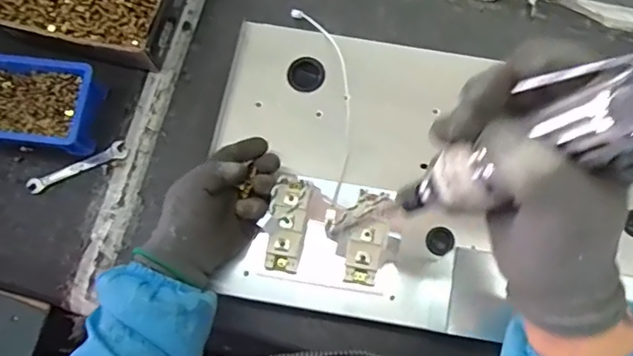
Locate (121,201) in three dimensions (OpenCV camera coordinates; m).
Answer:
(-0.229, 0.028, 0.640)

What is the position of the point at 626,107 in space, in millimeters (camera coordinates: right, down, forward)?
(127, -29, 204)

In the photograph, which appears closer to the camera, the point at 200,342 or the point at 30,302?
the point at 200,342

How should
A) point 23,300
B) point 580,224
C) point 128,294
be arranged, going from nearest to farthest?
point 580,224 < point 128,294 < point 23,300

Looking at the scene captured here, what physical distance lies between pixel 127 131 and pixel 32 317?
0.778 feet

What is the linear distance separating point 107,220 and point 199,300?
221mm

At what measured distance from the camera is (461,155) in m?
0.279

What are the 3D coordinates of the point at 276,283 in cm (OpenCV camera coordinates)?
(-4.1, 11.0, 54.9)

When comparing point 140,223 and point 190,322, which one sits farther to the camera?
point 140,223

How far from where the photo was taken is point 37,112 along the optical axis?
0.645 m

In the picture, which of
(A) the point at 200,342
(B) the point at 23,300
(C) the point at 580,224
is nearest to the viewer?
(C) the point at 580,224

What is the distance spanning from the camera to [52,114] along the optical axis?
25.37 inches

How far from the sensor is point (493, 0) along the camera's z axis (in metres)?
0.665

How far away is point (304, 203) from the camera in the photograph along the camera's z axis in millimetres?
525

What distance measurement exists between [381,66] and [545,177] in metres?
0.360

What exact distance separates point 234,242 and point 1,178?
13.19 inches

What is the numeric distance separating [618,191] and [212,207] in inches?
14.08

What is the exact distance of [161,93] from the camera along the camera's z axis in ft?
2.195

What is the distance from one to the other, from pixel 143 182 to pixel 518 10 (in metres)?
0.519

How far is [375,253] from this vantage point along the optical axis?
51.0cm

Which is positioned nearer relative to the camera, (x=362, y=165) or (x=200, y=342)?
(x=200, y=342)

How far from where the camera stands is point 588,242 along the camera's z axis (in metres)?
0.235

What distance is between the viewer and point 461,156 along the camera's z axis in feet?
0.916
